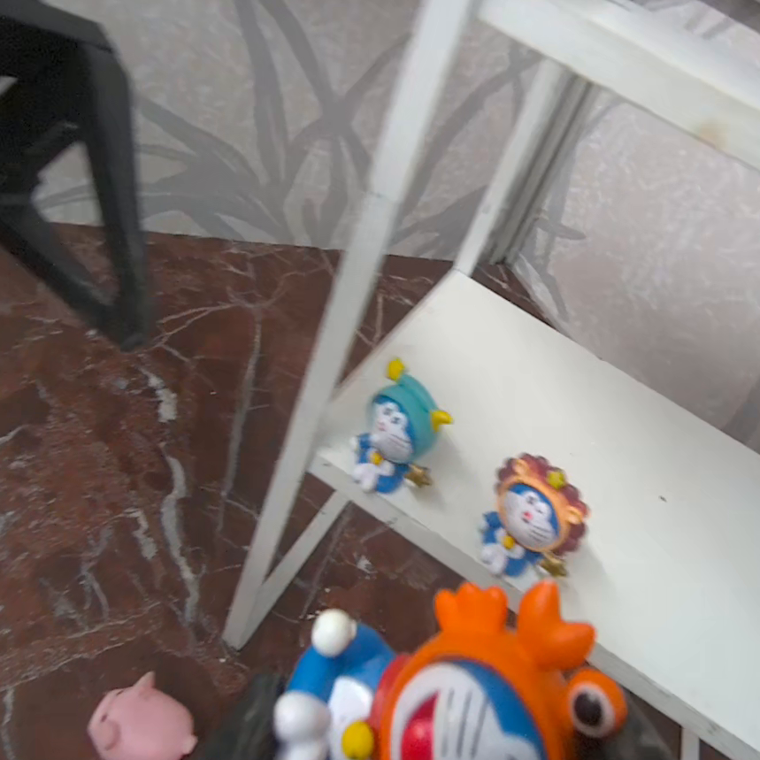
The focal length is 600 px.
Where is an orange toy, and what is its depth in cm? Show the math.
Pixel: (478, 720)
Endpoints: (375, 733), (611, 733)
Size in pixels = 611 - 375 = 236 px
True size ≈ 3.2 cm
Distance from the camera = focal length × true size / size in pixels = 600 × 3.2 / 236 = 8.1 cm
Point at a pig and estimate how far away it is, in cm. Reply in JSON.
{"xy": [142, 724], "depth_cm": 27.9}
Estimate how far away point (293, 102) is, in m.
0.638
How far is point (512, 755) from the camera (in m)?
0.075
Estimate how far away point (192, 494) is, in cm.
40.4
